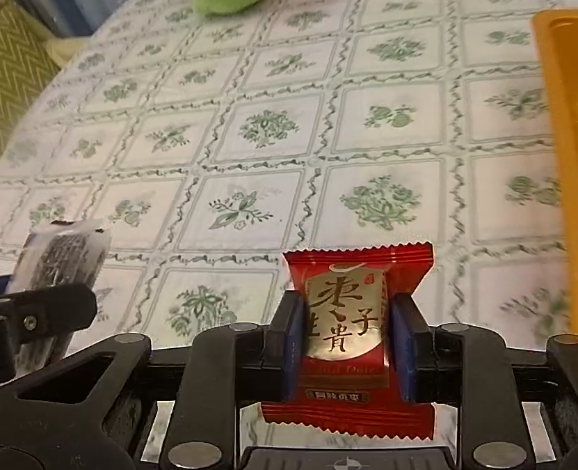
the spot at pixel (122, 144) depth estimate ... 48 cm
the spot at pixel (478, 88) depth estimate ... 37 cm
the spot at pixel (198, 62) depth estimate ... 53 cm
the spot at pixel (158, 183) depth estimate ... 42 cm
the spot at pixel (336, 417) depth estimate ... 13 cm
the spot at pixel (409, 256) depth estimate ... 15 cm
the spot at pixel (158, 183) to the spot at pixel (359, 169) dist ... 17 cm
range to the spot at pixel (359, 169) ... 36 cm
